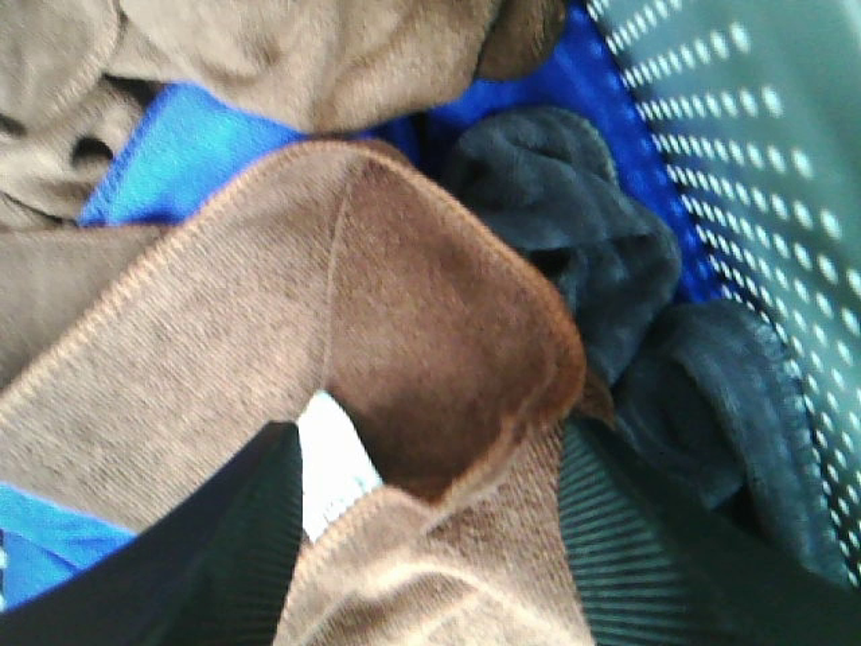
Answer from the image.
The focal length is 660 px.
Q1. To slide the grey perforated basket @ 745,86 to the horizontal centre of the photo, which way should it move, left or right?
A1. Left.

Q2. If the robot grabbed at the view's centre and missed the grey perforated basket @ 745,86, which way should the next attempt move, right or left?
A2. Right.

